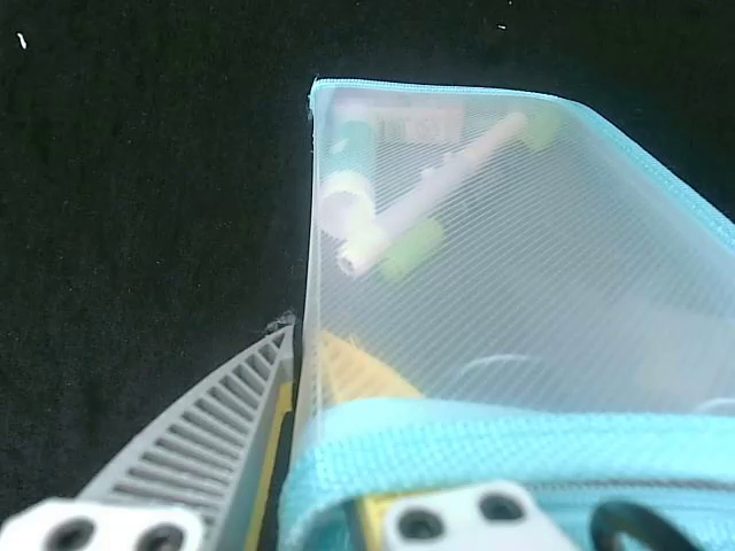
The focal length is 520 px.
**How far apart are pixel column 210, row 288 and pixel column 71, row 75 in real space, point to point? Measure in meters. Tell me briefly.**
Between pixel column 210, row 288 and pixel column 71, row 75, the distance is 0.120m.

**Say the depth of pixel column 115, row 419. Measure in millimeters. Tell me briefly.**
The z-distance from the camera to pixel column 115, row 419 is 265mm.

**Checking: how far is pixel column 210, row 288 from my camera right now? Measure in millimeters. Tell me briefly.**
From the viewpoint of this photo, pixel column 210, row 288 is 262mm away.

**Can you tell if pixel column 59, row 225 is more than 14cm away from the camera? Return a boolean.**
True

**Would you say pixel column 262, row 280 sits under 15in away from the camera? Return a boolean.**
True

